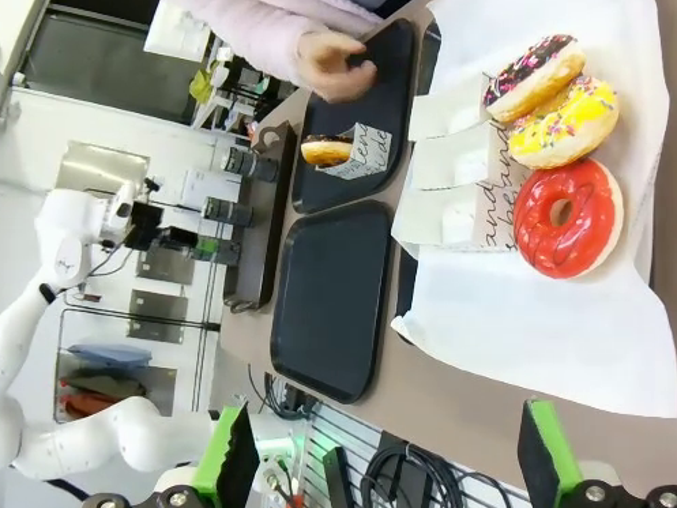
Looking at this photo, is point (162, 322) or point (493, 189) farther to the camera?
point (162, 322)

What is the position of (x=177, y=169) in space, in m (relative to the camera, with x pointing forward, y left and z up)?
(4.012, 1.368, 0.719)

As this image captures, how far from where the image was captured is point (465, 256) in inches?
18.08

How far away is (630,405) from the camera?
261mm

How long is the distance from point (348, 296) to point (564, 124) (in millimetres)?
415

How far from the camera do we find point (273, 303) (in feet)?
3.028

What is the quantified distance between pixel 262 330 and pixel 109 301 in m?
3.330

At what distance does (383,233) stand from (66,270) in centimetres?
58.2

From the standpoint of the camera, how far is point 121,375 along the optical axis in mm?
3790

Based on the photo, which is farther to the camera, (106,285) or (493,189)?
(106,285)

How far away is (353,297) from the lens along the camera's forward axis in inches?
25.70

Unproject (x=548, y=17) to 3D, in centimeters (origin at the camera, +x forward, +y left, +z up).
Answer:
(40.5, -19.6, 22.9)

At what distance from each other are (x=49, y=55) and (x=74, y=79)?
34.9 cm

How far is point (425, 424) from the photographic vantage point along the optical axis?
47.7 centimetres

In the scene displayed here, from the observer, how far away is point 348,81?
25.63 inches

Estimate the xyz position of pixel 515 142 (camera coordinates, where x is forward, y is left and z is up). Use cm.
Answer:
(34.8, -13.2, 8.5)

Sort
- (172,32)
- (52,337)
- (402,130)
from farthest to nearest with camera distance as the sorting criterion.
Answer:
(52,337) > (172,32) > (402,130)

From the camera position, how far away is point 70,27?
360.8 cm

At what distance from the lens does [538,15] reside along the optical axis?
416 millimetres

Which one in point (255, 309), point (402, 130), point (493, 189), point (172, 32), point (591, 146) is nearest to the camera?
point (591, 146)

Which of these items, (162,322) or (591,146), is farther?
(162,322)

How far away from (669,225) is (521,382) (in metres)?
0.160

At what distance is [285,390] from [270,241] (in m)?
0.359
